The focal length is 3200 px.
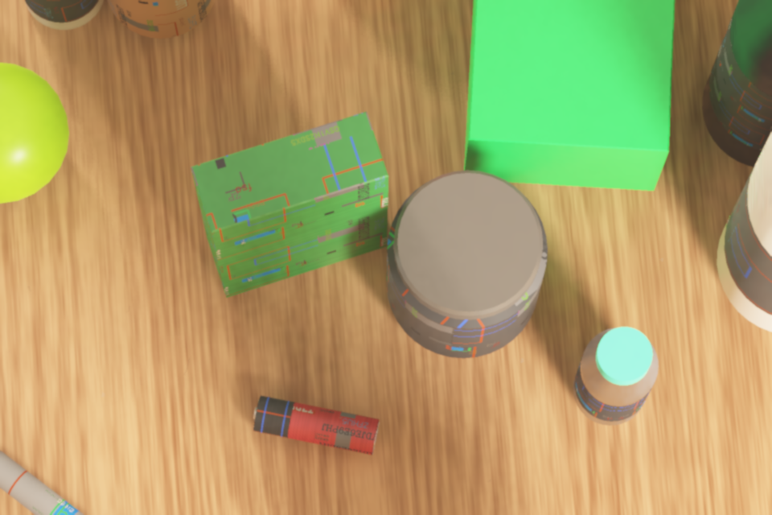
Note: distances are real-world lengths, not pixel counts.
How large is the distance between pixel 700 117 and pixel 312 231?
265 mm

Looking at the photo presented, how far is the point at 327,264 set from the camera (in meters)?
1.864

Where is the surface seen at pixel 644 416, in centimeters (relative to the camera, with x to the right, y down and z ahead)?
(14.9, 9.2, 185.0)

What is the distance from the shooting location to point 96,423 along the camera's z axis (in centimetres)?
184.7

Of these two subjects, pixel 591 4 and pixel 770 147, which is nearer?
pixel 770 147

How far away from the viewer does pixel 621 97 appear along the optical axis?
5.874ft

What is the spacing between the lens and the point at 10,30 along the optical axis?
1.897 metres

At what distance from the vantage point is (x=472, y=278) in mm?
1747

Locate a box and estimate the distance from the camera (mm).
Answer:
(294, 203), 1695 mm

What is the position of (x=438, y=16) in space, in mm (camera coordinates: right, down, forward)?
(31, -143, 1900)

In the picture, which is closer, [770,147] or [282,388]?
[770,147]

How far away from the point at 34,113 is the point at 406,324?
0.797ft

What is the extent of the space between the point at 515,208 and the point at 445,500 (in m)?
0.190

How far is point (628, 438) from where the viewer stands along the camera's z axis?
1.847m

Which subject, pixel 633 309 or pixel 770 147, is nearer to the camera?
pixel 770 147

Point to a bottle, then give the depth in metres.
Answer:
[615, 376], 1.740 metres

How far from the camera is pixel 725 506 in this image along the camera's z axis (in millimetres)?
1839

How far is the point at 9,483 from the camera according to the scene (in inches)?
71.79

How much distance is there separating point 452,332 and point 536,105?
0.447ft
